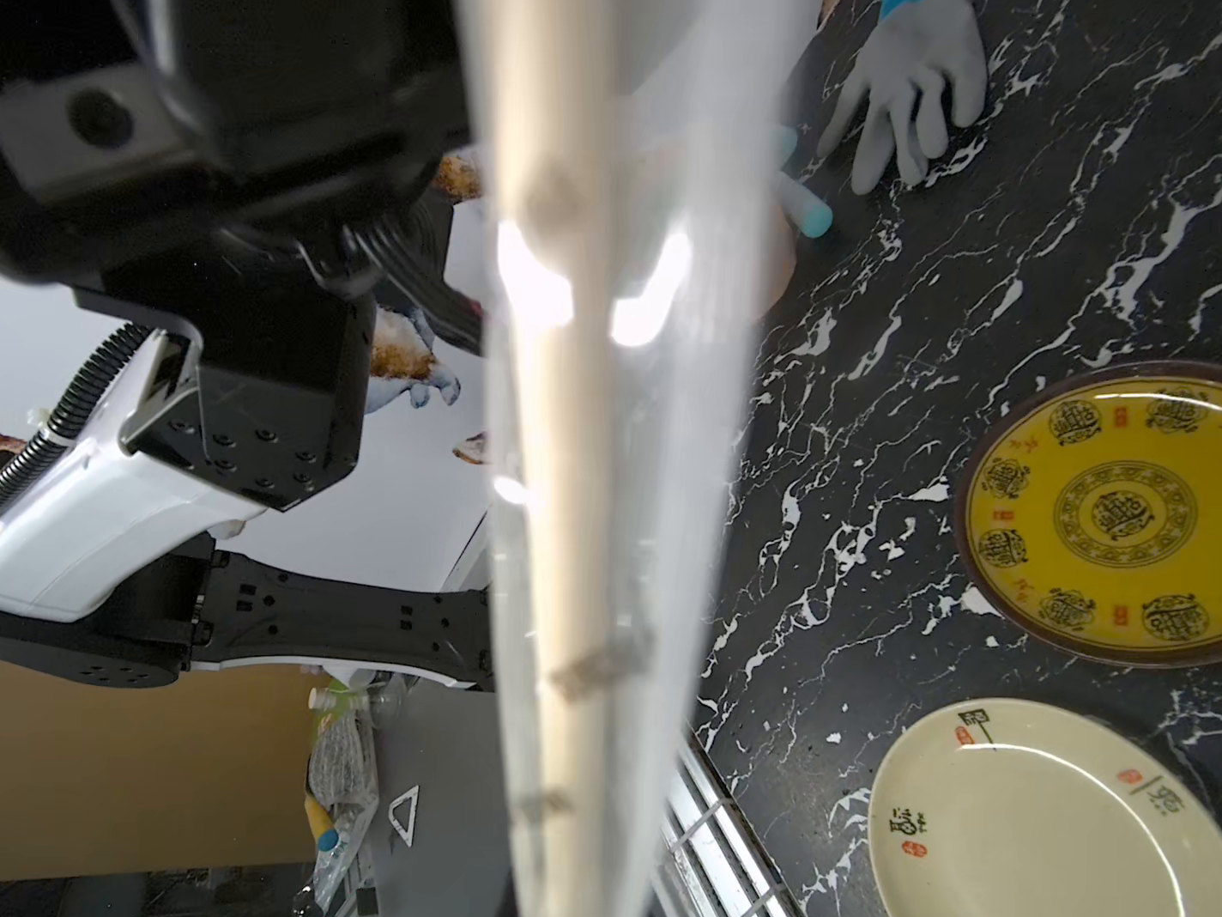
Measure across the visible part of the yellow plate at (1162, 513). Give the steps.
Physical span ~ 14.5 cm
Edge pixels: (1164, 362), (1164, 664)
Apparent span = 664 - 362 = 302 px
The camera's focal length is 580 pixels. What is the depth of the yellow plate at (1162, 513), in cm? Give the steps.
Depth = focal length * physical span / apparent span = 580 * 14.5 / 302 = 27.8 cm
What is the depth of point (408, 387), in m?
0.67
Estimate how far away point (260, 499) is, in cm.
18.9
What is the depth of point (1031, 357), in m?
0.36
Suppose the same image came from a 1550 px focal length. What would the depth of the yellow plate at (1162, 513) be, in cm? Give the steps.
Depth = focal length * physical span / apparent span = 1550 * 14.5 / 302 = 74.4 cm
